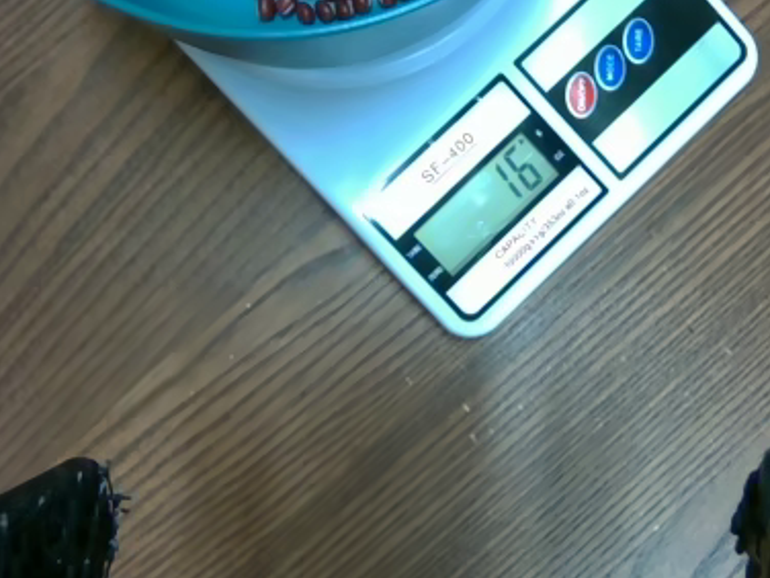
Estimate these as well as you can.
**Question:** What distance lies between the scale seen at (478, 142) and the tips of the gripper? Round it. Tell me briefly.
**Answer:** Distance from the claw tips to the scale seen at (478, 142) is estimated at 15 cm.

